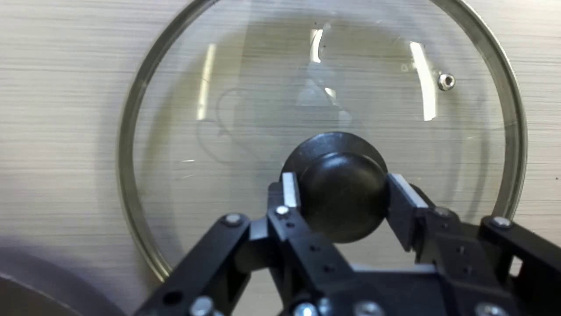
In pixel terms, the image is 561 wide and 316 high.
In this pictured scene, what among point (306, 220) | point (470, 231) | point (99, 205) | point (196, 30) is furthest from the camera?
point (99, 205)

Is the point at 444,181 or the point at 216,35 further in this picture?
the point at 444,181

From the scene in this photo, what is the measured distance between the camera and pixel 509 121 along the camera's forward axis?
209mm

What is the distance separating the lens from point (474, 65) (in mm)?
218

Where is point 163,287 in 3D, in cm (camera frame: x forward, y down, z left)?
(8.6, 3.4, 3.2)

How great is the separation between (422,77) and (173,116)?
0.17 meters

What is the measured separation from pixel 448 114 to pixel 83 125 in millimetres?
246

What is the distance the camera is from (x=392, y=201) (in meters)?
0.16

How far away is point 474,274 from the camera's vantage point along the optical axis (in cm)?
8.6

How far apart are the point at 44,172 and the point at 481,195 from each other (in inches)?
12.18

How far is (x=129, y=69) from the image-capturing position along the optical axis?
204 millimetres

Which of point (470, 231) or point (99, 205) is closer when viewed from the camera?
point (470, 231)

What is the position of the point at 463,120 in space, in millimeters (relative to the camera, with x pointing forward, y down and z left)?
(227, -27, -128)

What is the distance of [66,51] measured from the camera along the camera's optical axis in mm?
199

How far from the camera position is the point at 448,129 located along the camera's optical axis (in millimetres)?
228

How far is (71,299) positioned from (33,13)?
0.638ft

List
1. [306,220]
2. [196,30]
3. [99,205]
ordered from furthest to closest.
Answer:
[99,205] > [196,30] > [306,220]

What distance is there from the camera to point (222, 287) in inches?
3.82

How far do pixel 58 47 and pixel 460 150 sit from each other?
10.84 inches

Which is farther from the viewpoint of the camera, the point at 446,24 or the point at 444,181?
the point at 444,181

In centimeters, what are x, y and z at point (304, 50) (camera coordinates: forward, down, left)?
(20.9, -7.1, -1.5)

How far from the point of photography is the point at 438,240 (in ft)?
0.34

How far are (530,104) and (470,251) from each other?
0.624 feet
